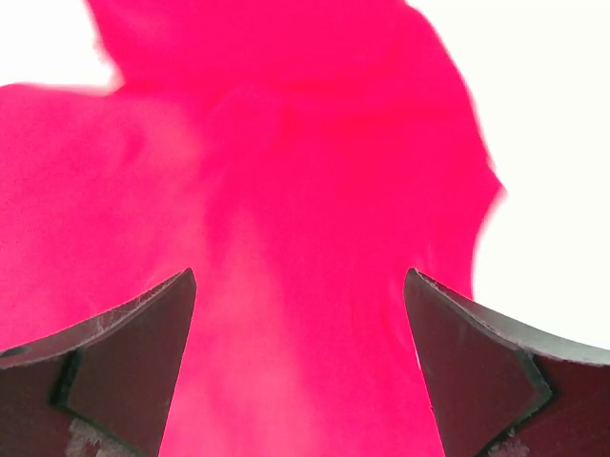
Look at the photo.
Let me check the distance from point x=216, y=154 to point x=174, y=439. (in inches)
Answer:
9.3 in
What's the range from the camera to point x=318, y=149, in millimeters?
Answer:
Maybe 253 mm.
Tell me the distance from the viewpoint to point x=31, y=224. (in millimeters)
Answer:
Point x=31, y=224 sits about 306 mm away.
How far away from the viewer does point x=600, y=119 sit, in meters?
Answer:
0.221 m from the camera.
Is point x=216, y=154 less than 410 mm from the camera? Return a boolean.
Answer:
true
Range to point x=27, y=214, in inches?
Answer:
12.0 in or so.
